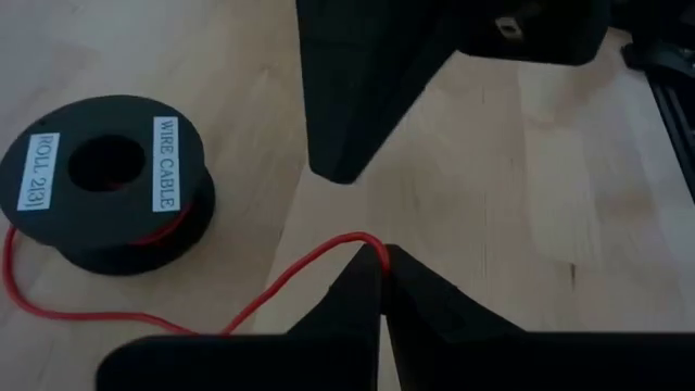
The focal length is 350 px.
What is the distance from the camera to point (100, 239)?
0.381ft

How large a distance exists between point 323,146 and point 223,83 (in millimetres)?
134

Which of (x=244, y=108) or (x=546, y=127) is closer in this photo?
(x=244, y=108)

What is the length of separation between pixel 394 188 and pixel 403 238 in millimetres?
29

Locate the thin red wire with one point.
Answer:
[299,266]

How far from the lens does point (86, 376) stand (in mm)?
128

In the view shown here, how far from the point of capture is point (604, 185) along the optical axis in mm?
224

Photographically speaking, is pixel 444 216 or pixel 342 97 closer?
pixel 342 97

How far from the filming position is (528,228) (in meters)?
0.197

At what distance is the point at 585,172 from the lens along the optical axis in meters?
0.227

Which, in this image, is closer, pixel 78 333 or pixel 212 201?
pixel 78 333

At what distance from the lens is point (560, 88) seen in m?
0.264

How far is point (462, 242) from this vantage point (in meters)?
0.185

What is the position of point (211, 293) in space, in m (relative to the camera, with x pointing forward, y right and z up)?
(0.150, -0.059, -0.041)

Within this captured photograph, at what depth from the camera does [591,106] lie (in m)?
0.260

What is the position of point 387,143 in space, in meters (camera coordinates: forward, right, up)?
(0.207, 0.022, 0.032)

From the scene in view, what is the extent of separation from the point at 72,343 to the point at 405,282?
13.5 cm

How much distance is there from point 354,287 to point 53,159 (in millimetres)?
125
